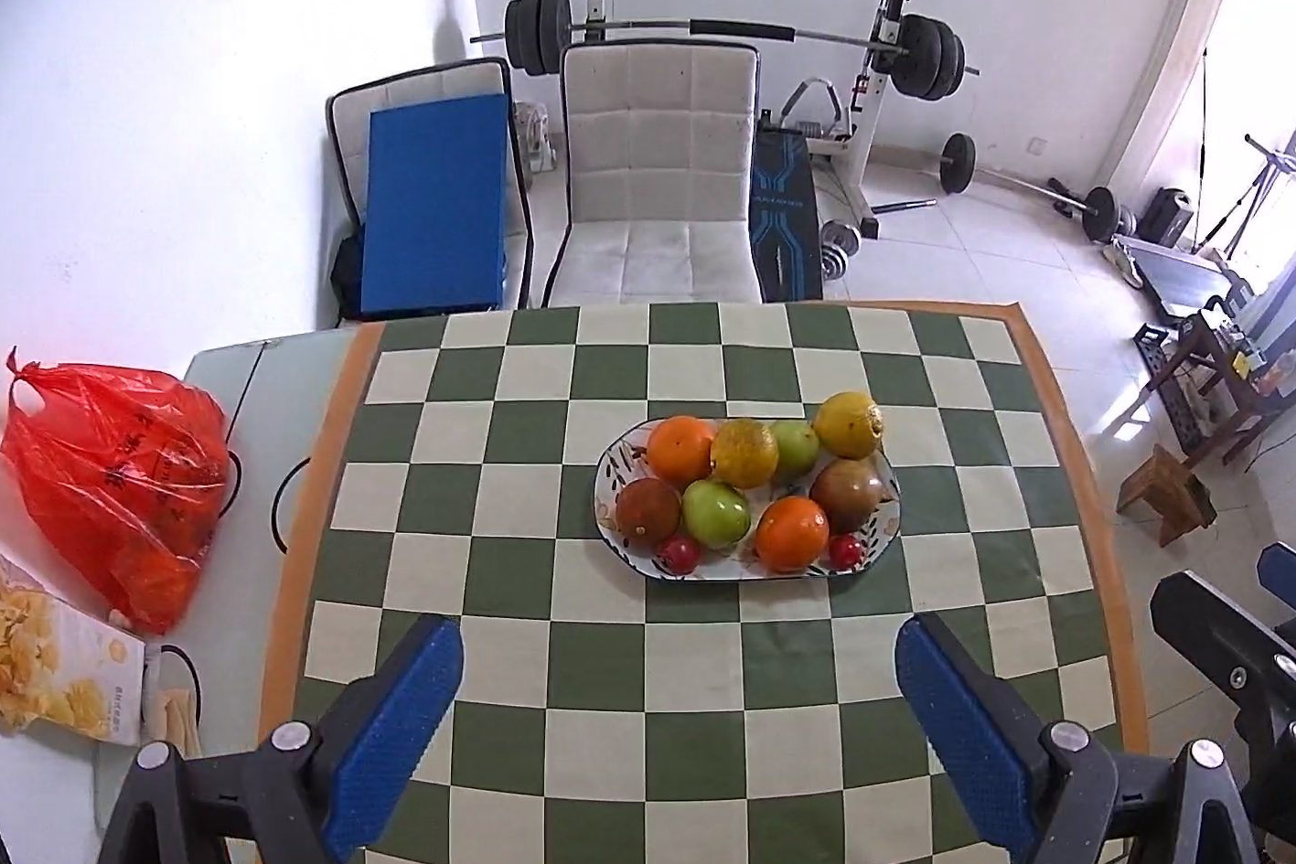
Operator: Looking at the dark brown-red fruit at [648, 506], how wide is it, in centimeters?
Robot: 5.1 cm
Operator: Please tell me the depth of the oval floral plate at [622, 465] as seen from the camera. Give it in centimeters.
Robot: 50.1 cm
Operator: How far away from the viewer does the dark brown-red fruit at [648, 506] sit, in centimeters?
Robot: 43.8 cm
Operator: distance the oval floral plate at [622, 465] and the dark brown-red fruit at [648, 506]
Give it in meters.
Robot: 0.075 m
